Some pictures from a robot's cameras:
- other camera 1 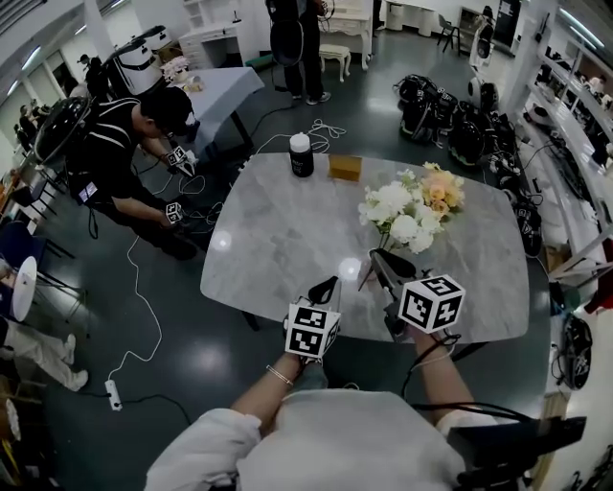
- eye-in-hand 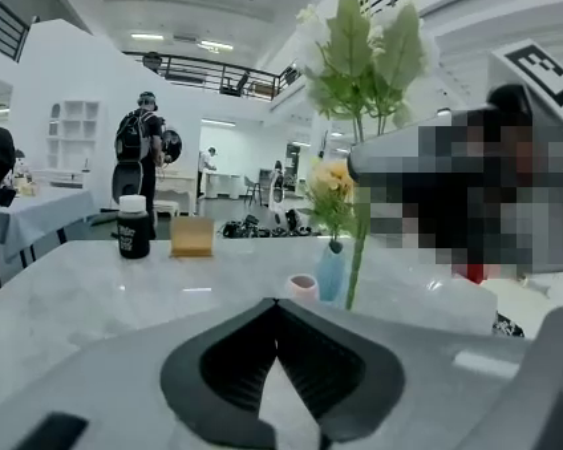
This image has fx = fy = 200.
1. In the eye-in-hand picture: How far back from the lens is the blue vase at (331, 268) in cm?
39.5 cm
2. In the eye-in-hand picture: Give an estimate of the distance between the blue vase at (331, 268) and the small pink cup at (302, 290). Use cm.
17.9 cm
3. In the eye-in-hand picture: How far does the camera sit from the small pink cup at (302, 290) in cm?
23.2 cm
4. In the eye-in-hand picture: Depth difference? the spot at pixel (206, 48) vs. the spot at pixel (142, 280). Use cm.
518.0 cm
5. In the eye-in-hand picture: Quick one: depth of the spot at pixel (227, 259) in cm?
56.2 cm
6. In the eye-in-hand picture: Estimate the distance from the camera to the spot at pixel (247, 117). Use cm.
466.5 cm
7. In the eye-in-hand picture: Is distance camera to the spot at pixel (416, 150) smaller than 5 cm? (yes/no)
no
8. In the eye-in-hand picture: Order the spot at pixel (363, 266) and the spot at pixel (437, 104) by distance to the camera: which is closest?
the spot at pixel (363, 266)
